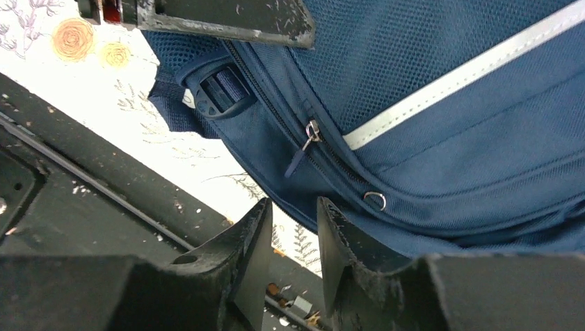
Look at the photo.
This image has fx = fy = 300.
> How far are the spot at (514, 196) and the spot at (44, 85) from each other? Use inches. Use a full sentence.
The estimated distance from the spot at (44, 85) to the spot at (514, 196) is 13.6 in.
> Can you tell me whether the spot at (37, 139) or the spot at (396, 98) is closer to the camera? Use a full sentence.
Comparing the spot at (37, 139) with the spot at (396, 98), the nearer to the camera is the spot at (396, 98).
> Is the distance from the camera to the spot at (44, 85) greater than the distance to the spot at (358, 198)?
yes
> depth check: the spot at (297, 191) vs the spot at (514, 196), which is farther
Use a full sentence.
For the spot at (297, 191) versus the spot at (514, 196), the deeper object is the spot at (297, 191).
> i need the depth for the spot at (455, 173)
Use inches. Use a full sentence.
In this image, the depth of the spot at (455, 173) is roughly 5.9 in.
